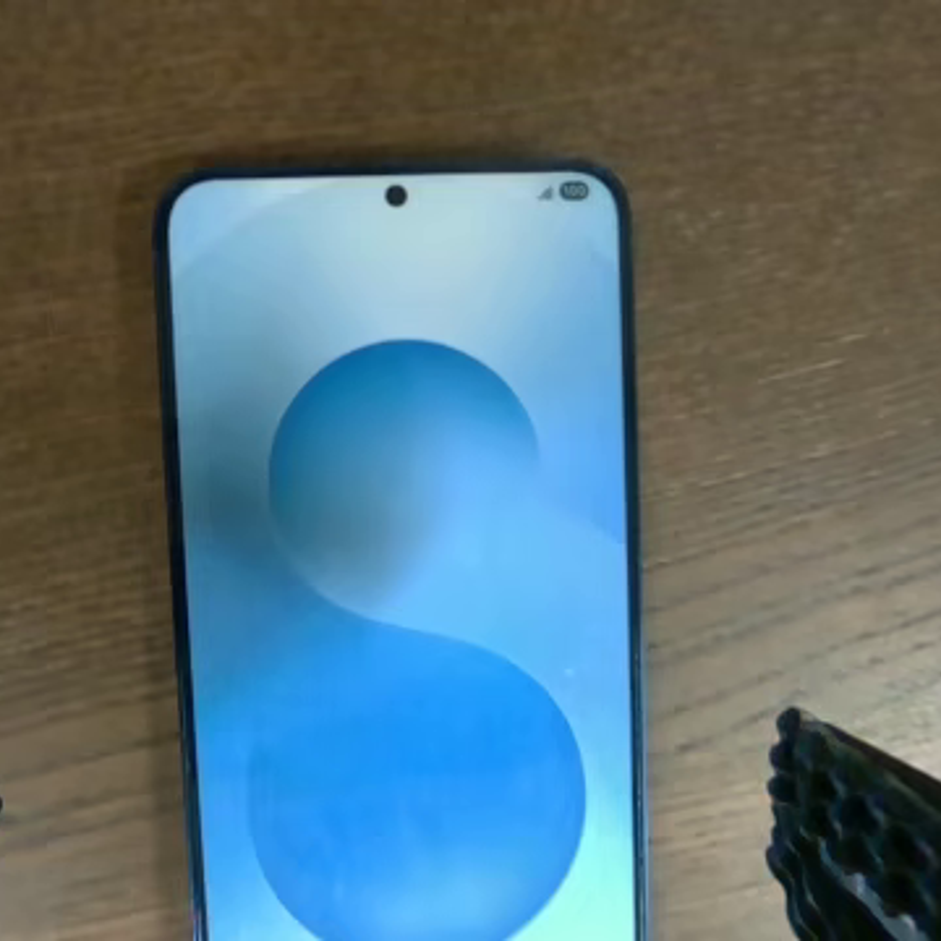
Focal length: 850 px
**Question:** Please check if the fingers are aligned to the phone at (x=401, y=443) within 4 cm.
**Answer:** Yep

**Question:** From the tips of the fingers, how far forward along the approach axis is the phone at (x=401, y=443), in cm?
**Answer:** Roughly 5.1 cm

